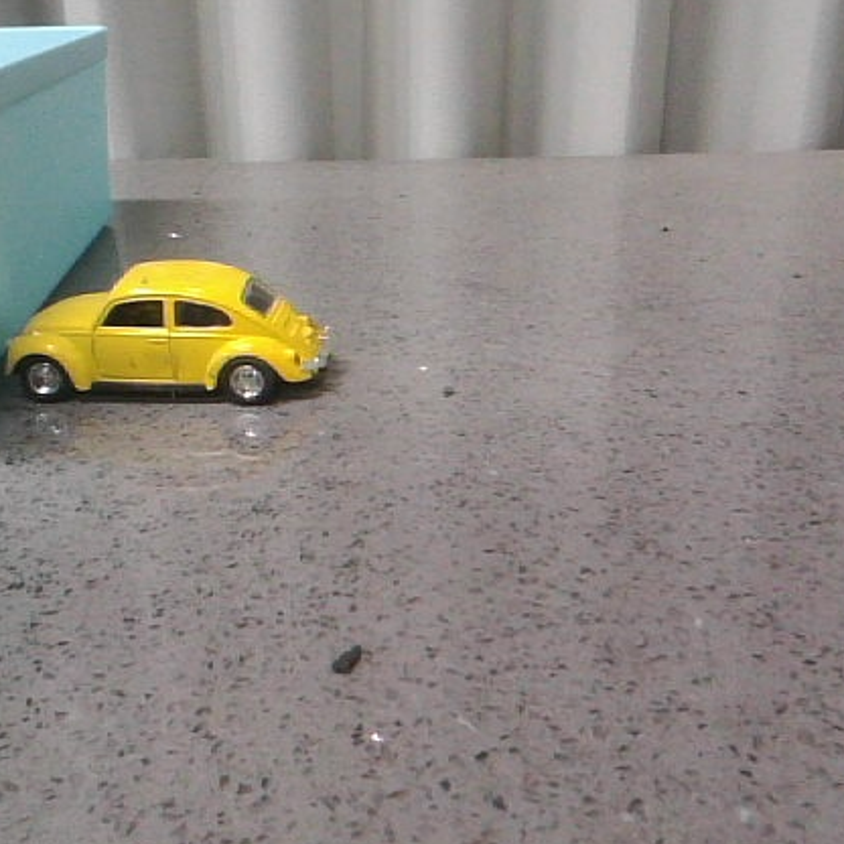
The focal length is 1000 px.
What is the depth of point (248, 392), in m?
0.33
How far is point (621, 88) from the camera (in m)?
0.70
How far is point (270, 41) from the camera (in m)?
0.69
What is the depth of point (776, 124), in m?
0.72
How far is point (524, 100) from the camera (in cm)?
78.3
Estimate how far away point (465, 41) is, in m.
0.70
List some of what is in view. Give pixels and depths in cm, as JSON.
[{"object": "grey pleated curtain", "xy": [433, 33], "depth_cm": 69.0}]
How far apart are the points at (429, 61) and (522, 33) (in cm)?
11.4
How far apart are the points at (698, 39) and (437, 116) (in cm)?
22.0
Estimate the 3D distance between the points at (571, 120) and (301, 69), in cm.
20.0
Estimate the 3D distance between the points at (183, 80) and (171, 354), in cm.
51.2
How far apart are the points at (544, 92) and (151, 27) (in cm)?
29.5
